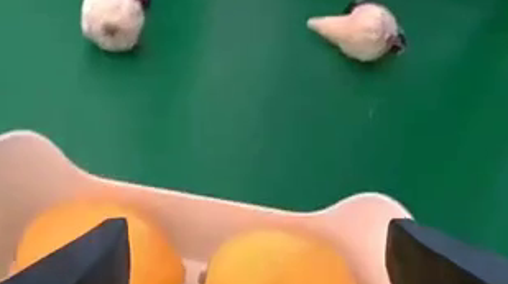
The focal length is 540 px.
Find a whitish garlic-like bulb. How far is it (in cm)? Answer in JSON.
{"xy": [362, 32], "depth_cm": 41.4}
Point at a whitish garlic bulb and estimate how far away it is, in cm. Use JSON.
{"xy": [114, 13], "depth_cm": 37.4}
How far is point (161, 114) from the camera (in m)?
0.364
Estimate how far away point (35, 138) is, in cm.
23.5
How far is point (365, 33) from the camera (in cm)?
41.3
